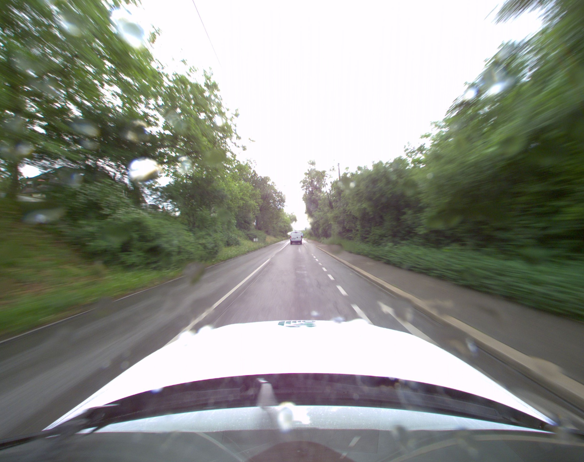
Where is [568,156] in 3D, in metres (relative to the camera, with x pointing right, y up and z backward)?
(5.16, 1.37, -4.26)

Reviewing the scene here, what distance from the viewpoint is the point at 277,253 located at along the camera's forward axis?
63.7 ft

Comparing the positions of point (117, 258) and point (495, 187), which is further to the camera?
point (117, 258)

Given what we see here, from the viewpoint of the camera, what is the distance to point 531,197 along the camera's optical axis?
492 centimetres

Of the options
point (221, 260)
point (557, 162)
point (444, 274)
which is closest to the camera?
point (557, 162)

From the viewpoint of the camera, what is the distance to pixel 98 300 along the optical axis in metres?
6.28

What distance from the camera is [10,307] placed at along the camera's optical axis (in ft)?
16.3

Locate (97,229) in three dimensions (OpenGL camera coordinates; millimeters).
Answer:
(-7718, 71, -9199)

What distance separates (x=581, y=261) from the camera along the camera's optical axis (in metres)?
4.36

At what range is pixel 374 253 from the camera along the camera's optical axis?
11372 mm

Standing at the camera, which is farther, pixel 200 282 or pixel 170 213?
pixel 170 213

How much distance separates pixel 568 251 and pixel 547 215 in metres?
0.97

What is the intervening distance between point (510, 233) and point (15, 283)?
41.4 feet

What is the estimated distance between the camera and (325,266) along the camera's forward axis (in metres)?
11.1

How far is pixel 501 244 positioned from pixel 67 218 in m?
15.2

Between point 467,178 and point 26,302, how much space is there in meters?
11.0

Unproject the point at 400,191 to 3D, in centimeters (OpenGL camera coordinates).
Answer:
(489, 176, -1035)

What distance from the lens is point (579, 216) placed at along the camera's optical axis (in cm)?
423

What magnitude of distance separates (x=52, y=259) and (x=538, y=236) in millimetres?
13718

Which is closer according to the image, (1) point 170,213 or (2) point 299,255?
(1) point 170,213

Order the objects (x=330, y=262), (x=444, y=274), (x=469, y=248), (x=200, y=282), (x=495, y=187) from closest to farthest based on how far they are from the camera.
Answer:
(x=495, y=187)
(x=444, y=274)
(x=469, y=248)
(x=200, y=282)
(x=330, y=262)

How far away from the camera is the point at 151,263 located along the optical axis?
9.80m

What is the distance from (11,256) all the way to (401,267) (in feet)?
41.7
